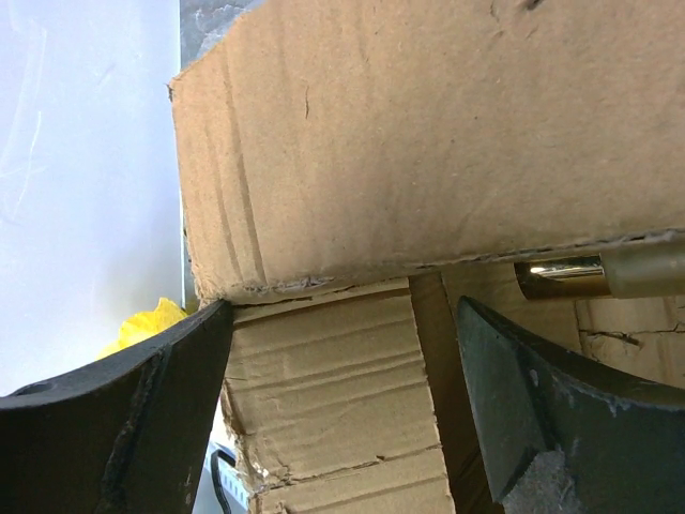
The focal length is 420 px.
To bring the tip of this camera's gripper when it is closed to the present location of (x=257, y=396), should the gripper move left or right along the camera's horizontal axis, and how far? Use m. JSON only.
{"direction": "left", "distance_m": 0.030}

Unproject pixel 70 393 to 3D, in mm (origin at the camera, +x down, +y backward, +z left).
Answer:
(23, -71, 48)

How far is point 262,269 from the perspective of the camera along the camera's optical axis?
0.13 metres

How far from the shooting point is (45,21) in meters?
0.38

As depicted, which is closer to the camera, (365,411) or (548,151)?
(548,151)

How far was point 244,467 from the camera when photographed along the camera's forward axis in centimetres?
14.5

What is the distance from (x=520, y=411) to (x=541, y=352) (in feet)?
0.05

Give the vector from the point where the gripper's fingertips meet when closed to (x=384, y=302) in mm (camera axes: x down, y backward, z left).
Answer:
(-4, -1, -15)

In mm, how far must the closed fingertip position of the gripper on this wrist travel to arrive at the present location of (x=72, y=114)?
425

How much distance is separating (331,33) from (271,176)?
0.04 metres

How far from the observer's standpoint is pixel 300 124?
0.13m

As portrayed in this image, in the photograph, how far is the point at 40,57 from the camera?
38.9 centimetres

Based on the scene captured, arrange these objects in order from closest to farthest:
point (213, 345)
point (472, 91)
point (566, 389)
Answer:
point (566, 389) → point (472, 91) → point (213, 345)

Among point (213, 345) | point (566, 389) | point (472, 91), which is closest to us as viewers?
point (566, 389)

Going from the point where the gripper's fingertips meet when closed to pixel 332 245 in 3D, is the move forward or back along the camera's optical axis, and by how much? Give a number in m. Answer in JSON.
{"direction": "back", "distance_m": 0.028}

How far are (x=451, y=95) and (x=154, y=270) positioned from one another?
1.759 feet

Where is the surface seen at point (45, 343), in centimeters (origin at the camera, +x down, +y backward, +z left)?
(9.8, -47.9, 35.1)

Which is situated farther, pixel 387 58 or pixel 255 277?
pixel 255 277

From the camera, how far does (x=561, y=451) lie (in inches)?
3.08

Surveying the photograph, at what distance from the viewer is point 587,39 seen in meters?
0.09

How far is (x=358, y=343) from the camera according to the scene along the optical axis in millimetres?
149

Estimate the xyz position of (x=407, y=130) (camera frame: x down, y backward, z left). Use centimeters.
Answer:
(-3.3, -10.9, -1.5)

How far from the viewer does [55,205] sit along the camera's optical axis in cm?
43.9

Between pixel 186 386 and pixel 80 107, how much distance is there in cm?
43.7

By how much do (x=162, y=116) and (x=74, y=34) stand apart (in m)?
0.11

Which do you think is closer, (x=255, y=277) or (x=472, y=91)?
(x=472, y=91)

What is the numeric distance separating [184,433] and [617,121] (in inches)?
4.86
